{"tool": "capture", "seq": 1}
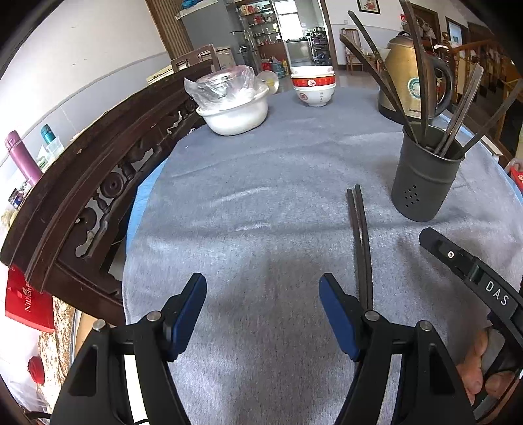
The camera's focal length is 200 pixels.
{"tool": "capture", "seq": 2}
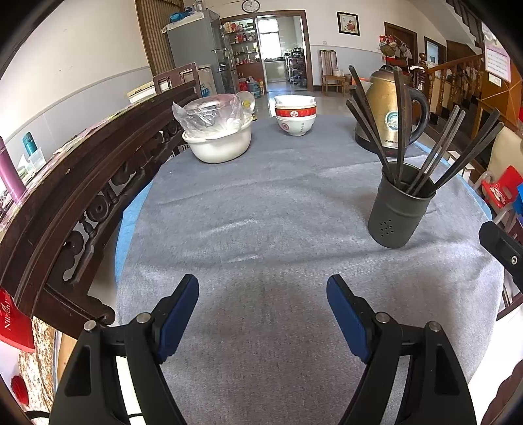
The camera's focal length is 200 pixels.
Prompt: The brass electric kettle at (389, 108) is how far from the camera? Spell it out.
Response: thirty-three centimetres

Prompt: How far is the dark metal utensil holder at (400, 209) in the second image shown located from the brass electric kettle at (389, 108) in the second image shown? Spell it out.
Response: thirty-one centimetres

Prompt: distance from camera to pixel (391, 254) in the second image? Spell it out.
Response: twenty-four centimetres

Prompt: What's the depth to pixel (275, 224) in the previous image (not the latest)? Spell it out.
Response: twenty-five centimetres

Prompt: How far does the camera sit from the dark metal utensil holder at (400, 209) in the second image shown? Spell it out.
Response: twenty centimetres

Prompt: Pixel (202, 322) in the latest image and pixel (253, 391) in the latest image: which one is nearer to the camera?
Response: pixel (253, 391) in the latest image

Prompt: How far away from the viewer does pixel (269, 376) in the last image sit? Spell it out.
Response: sixteen centimetres

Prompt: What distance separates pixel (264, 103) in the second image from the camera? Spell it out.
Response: three hundred eleven centimetres

